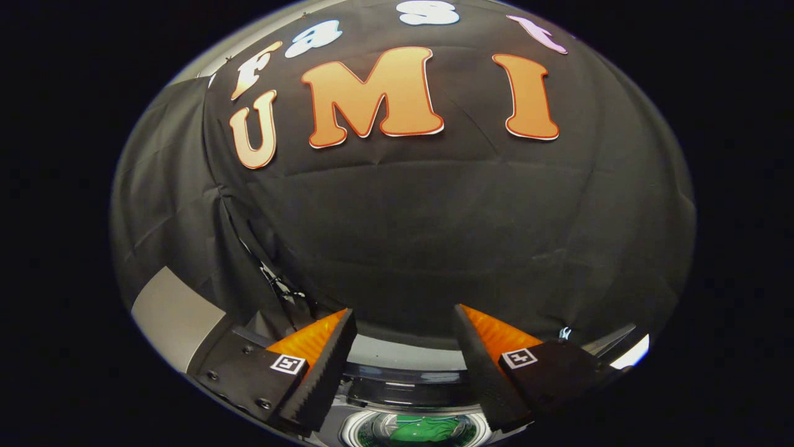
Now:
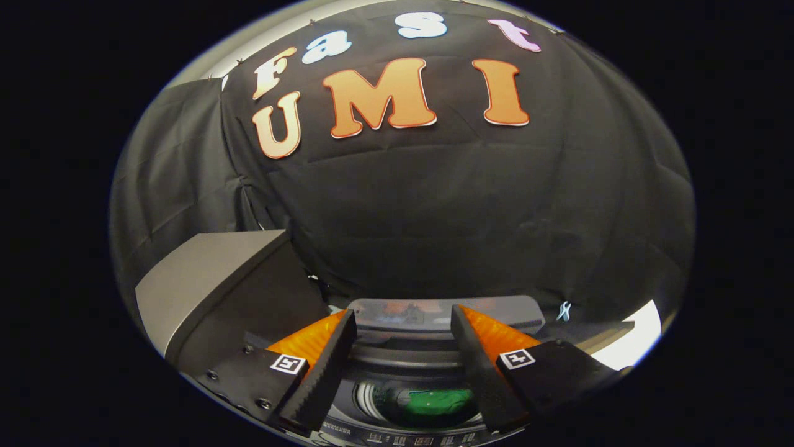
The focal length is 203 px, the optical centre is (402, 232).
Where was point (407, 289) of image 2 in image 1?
[401, 315]
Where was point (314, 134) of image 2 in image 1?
[290, 142]
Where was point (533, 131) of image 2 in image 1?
[562, 149]
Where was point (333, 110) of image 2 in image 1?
[312, 112]
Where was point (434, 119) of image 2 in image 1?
[441, 126]
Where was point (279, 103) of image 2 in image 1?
[255, 104]
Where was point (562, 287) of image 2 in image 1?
[565, 313]
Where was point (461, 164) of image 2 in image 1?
[472, 187]
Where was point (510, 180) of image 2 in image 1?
[529, 208]
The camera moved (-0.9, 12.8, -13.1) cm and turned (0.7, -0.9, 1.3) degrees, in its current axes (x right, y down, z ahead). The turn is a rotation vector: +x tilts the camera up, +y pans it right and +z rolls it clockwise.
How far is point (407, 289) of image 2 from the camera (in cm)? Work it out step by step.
Same point in image 1: (401, 315)
Lens distortion: too large to triangulate
Depth by eye ≈ 106.3 cm
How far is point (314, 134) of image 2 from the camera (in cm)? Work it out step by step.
Same point in image 1: (290, 142)
Lens distortion: too large to triangulate
Depth by eye ≈ 68.2 cm
